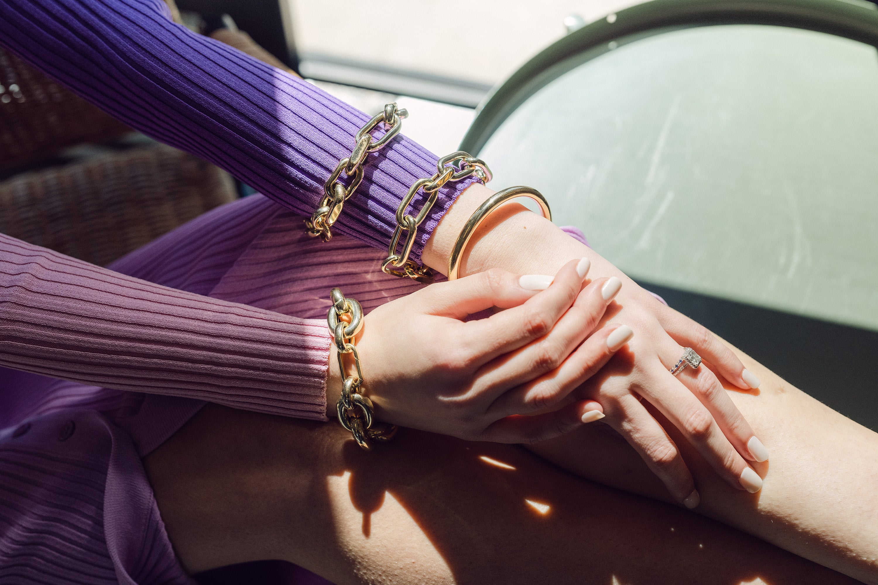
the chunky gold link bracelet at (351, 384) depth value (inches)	12.3
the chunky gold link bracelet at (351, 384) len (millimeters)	73
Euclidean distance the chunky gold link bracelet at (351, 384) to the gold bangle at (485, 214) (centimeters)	9.7
